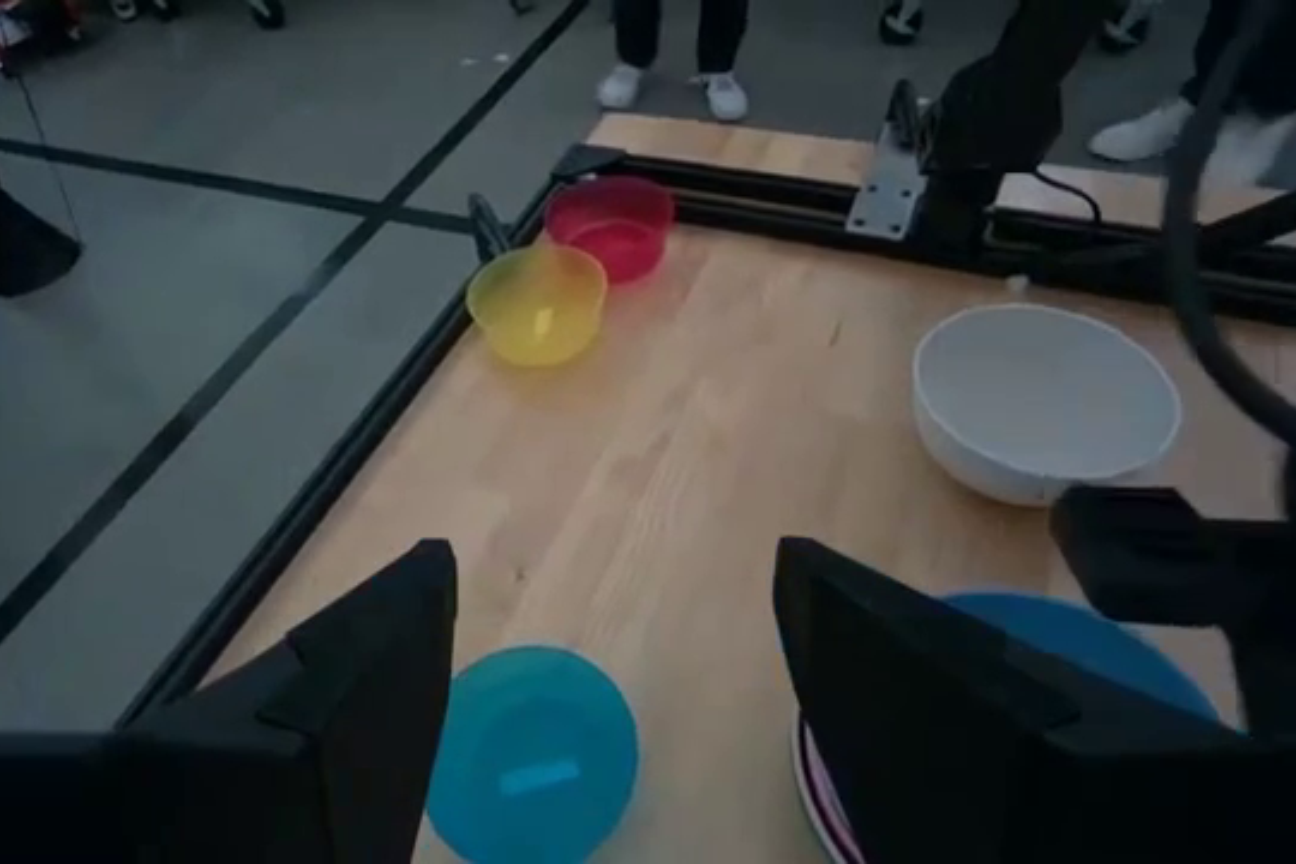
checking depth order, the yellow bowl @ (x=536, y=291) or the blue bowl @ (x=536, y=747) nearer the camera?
The blue bowl.
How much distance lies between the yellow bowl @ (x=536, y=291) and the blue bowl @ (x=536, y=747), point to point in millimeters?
About 409 mm.
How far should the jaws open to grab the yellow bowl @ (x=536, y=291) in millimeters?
About 116 mm.
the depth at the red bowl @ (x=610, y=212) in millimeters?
About 770 mm.
